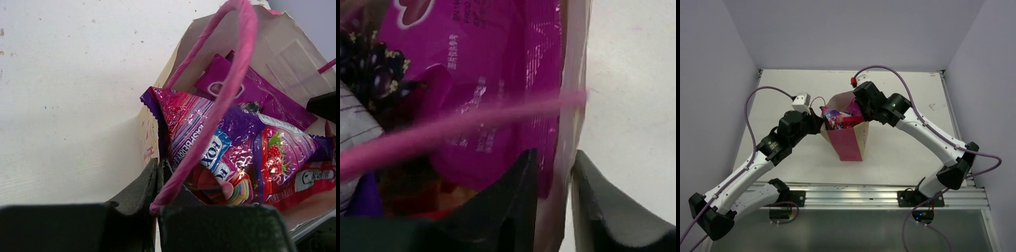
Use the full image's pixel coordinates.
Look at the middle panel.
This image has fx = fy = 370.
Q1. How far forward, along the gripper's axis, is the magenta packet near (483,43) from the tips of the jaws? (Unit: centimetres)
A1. Around 4.4 centimetres to go.

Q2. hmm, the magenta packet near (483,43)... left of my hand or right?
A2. Left!

